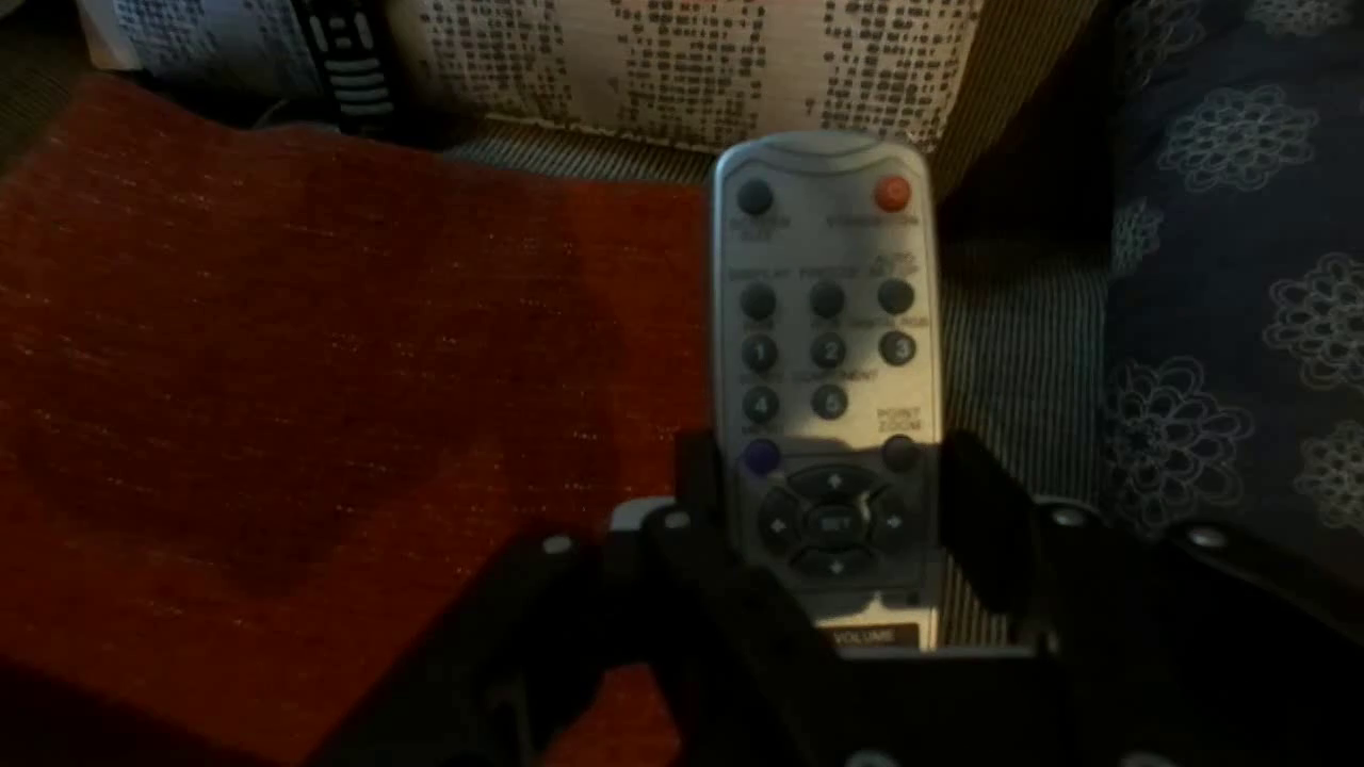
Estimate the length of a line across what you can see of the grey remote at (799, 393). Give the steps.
Real size ~ 4.6 cm
Endpoints: (712, 393), (941, 393)
Size in pixels = 941 - 712 = 229 px
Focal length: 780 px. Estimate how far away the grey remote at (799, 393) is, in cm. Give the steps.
Distance from the camera = focal length * real size / size in pixels = 780 * 4.6 / 229 = 15.7 cm
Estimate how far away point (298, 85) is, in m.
0.52
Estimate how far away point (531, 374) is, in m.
0.37
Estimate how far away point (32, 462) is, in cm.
34.2
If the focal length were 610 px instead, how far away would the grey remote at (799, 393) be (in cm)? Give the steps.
Distance from the camera = focal length * real size / size in pixels = 610 * 4.6 / 229 = 12.3 cm
